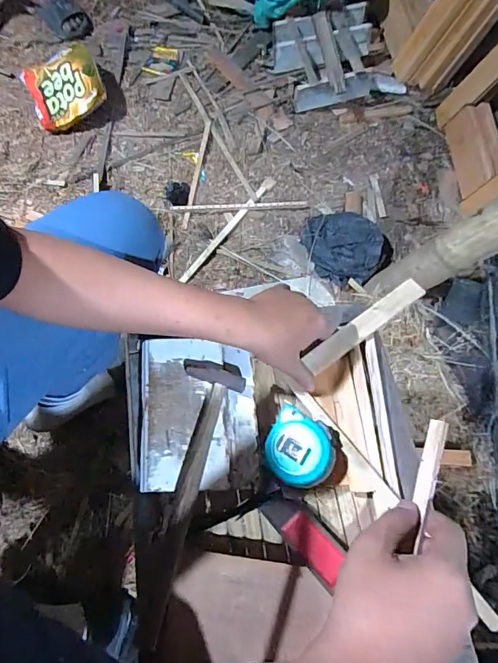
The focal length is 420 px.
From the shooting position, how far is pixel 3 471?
75.9cm

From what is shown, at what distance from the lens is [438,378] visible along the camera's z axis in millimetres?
927

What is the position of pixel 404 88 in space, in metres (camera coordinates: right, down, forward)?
(0.463, -0.753, 1.347)

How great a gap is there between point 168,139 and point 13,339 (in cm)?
92.6

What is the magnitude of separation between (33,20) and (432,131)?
1.291 metres

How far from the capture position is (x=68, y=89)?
3.366 feet

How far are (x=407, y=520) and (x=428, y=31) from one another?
140.3 cm

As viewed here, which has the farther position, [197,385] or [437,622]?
[197,385]

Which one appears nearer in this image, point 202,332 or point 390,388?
point 202,332

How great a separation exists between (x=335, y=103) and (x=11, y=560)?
4.528ft

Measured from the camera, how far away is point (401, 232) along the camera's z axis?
113.2cm

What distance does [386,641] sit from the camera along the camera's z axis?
28.5 cm

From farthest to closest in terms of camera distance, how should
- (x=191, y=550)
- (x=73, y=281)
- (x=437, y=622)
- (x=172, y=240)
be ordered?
(x=172, y=240), (x=191, y=550), (x=73, y=281), (x=437, y=622)

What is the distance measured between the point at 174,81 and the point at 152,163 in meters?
0.325

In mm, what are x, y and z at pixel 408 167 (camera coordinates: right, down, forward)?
(430, -462, 1227)

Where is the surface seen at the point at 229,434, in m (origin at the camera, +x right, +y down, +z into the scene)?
(-0.028, 0.119, 0.486)

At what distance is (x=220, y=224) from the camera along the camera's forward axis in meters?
1.083

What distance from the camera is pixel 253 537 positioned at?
0.495 metres

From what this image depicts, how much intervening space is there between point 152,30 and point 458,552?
5.248 ft

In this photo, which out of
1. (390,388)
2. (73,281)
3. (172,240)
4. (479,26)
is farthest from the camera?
(479,26)

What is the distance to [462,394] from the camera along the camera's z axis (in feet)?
2.984

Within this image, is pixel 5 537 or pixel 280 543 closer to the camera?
pixel 280 543

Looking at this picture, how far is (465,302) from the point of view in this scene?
898mm
